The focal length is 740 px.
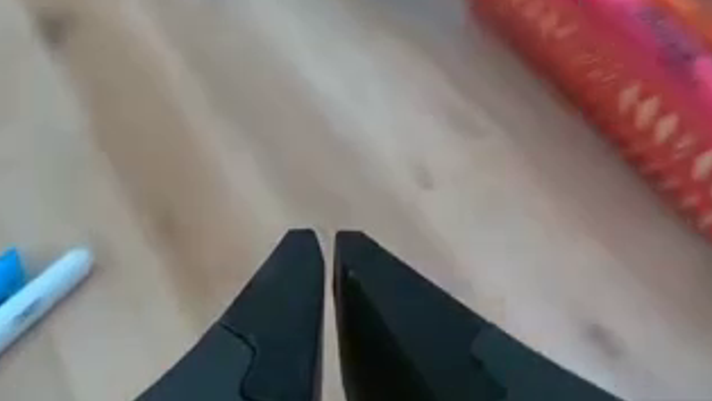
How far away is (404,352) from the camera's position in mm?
73

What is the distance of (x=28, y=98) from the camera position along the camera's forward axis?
29.5 centimetres

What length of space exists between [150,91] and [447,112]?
119 millimetres

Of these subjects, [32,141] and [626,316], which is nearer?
[626,316]

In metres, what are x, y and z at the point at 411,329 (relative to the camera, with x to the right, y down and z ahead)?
(0.005, 0.013, 0.076)

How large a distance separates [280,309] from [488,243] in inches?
6.99

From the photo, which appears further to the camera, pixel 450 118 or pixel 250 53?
pixel 250 53

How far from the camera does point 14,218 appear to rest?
265mm

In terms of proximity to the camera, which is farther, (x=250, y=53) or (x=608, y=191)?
(x=250, y=53)

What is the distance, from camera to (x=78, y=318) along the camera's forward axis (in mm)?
244

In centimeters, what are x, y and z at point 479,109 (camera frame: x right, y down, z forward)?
(4.4, -3.4, 27.7)

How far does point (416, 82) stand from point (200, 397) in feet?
0.771

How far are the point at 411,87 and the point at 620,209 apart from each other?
84 millimetres

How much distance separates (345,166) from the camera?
0.878 feet

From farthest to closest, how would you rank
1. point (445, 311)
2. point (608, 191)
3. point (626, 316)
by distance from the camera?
point (608, 191), point (626, 316), point (445, 311)

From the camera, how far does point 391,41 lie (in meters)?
0.296

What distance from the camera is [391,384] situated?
0.258 feet

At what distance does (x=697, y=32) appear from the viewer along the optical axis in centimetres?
25.3

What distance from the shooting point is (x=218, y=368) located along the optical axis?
0.217 feet

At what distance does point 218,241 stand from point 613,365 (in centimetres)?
12.8

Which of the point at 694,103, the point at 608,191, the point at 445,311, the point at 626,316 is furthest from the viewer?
the point at 608,191

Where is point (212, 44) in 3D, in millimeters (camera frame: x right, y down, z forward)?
(-61, -66, 303)

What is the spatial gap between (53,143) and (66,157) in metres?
0.011
